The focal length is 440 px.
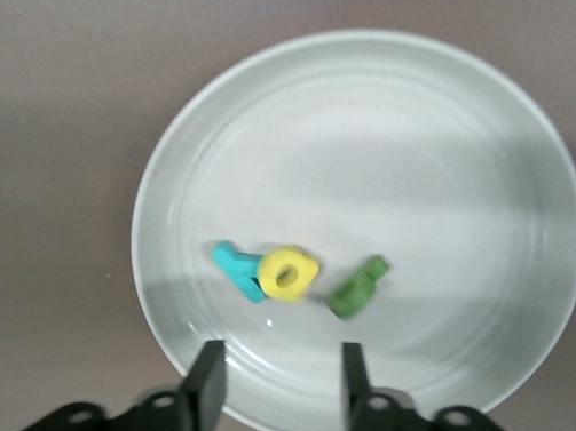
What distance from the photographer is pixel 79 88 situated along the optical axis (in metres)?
0.207

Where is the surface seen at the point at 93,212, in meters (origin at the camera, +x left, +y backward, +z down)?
(0.097, -0.226, -0.002)

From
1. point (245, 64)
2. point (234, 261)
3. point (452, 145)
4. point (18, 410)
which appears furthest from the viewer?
point (18, 410)

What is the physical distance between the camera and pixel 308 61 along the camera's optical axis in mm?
179

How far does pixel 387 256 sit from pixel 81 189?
0.504 feet

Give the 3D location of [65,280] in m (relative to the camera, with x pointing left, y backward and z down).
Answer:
(0.117, -0.240, 0.034)

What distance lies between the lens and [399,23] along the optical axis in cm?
18.5

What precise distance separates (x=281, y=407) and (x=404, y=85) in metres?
0.172

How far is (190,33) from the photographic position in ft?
0.640

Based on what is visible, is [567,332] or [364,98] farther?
[567,332]

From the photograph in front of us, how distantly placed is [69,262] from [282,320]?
115 millimetres

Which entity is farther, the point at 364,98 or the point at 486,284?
the point at 486,284

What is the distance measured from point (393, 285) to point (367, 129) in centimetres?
7.8

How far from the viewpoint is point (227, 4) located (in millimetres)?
190

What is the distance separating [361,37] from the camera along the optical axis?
0.551 feet

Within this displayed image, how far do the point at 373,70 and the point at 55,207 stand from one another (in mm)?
168

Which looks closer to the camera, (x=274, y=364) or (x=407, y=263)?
(x=407, y=263)

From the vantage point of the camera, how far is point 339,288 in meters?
0.220

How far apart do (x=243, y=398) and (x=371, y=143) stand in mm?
145

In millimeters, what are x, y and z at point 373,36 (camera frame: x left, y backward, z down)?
(-33, -167, -69)

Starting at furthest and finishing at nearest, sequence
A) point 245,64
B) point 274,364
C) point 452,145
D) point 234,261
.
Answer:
point 274,364 > point 234,261 > point 452,145 > point 245,64

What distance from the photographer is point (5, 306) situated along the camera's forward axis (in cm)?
24.8

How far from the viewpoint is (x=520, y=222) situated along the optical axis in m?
0.196
